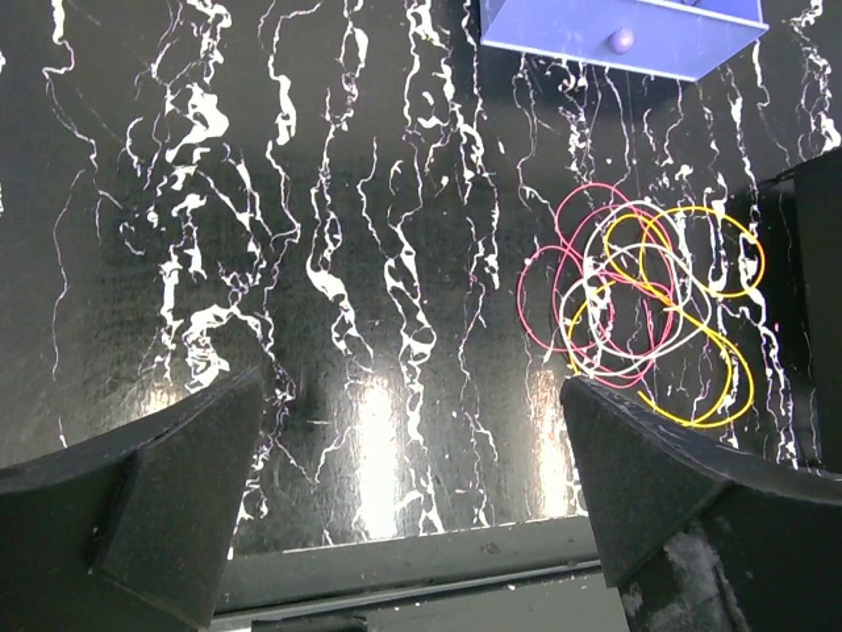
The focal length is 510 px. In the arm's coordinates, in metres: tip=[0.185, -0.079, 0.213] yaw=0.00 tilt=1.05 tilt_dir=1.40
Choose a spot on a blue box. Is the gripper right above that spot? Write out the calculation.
Blue box: at (686, 38)
Where the gripper would land: (330, 395)
Offset right in the picture ≈ 0.276 m
Offset up in the picture ≈ 0.298 m
Picture right, in the arm's axes = (cos(yaw), sin(yaw)) = (cos(0.00), sin(0.00)) = (1.000, 0.000)
Picture up, in the arm's axes = (-sin(yaw), cos(yaw)) = (0.000, 1.000)
Move = offset right * picture right + offset up * picture up = 0.276 * (1.000, 0.000) + 0.298 * (0.000, 1.000) = (0.276, 0.298) m
Target = tip + move = (0.185, -0.079) + (0.276, 0.298) = (0.461, 0.219) m
Length of the move = sqrt(0.276^2 + 0.298^2) = 0.406 m
Lined up (within 0.02 m)? 0.406 >= 0.02, so no
